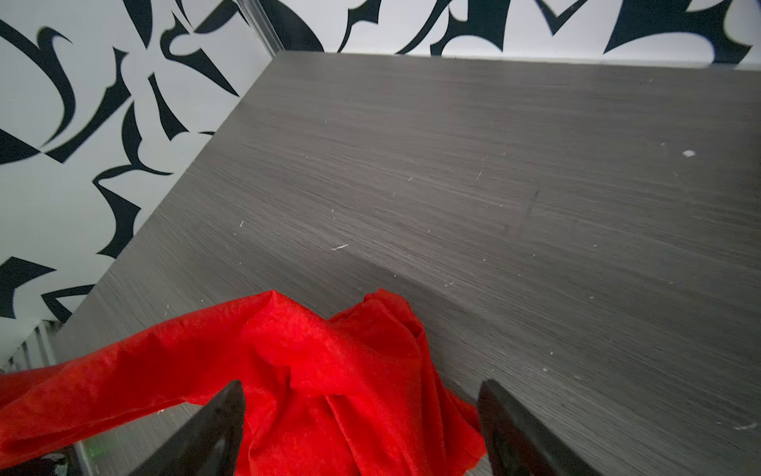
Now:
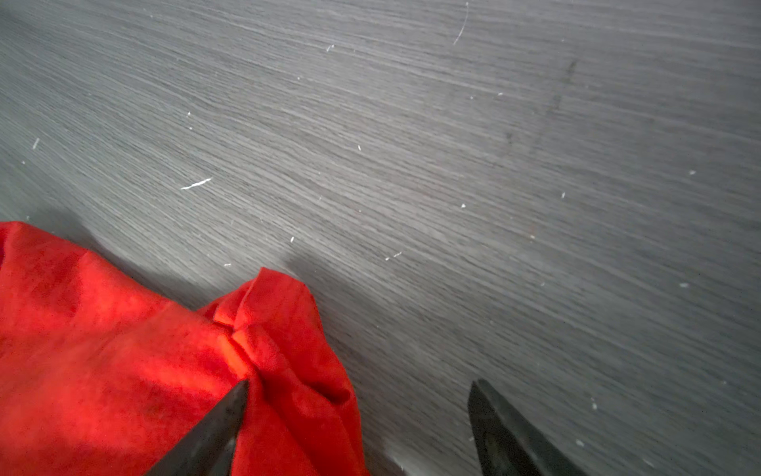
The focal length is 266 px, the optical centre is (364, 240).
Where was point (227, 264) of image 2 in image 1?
[360, 288]
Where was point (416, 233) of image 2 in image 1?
[460, 273]
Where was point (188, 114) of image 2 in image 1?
[332, 211]
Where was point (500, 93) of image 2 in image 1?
[500, 205]
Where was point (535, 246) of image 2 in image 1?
[521, 279]
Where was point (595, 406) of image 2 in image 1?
[551, 353]
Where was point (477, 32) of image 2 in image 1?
[488, 174]
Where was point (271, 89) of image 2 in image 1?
[379, 199]
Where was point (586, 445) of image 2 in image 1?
[548, 370]
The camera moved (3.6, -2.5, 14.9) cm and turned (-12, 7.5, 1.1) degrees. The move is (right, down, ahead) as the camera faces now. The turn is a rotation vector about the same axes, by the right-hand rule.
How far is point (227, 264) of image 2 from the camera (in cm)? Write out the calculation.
Match in image 1: (360, 288)
Lens distortion: small
Corrected for the turn = (360, 288) rotated by (12, -7.5, -1.1) degrees = (326, 232)
Shift in x = 326 − 227 = 99 px
Pixels from centre = 326 − 364 = -38 px
Depth = (focal length × move right − pixels from centre × move ahead) / shift = (266 × 3.6 − (-38) × 14.9) / 99 = (957.6 − (-566.2)) / 99 = 1523.8 / 99 = 15.4 cm
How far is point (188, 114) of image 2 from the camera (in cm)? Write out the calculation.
Match in image 1: (332, 211)
Lens distortion: small, but non-square pixels can throw off triangulation
Depth by eye ≈ 19.4 cm
